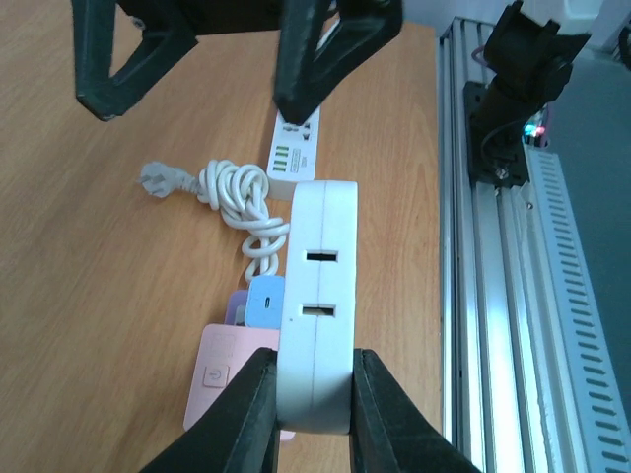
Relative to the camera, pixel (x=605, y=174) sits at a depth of 48.2 cm.
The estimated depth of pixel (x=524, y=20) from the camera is 38.3 cm.
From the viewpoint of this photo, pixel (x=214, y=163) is 36.7 cm away.
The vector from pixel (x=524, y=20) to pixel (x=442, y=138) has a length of 15.7 cm.
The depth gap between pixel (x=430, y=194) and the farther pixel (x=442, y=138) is 6.9 cm.
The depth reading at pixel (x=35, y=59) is 49.8 cm.
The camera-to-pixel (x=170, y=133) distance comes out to 44.6 cm.
